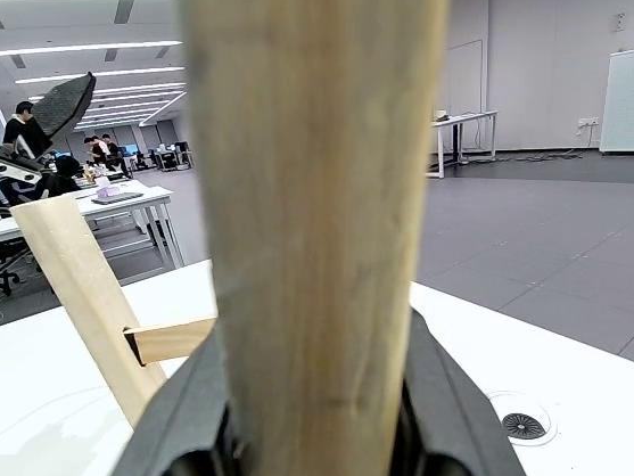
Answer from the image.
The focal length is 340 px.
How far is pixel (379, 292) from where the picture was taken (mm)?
50 mm.
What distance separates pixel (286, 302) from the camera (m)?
0.050 m.
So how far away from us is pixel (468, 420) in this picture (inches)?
2.1 in.
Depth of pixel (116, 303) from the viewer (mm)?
211 mm.
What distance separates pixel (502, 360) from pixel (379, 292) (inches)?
13.7 in.
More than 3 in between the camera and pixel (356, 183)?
No.
